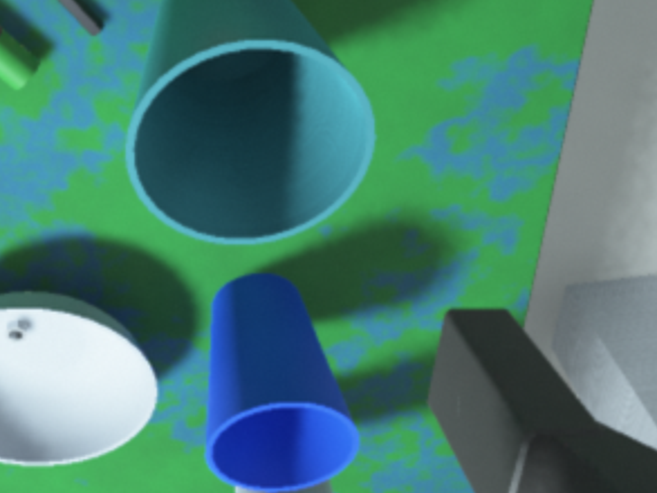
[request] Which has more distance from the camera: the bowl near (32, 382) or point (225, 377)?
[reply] The bowl near (32, 382).
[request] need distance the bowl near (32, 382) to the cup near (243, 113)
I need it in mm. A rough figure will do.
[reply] 262 mm.
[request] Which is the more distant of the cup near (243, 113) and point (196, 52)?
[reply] The cup near (243, 113).
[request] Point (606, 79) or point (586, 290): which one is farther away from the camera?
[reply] Point (586, 290).
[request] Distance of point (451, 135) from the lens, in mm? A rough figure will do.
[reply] 421 mm.
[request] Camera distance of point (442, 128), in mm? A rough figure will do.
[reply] 417 mm.
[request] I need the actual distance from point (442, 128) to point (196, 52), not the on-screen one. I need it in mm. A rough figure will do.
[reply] 203 mm.
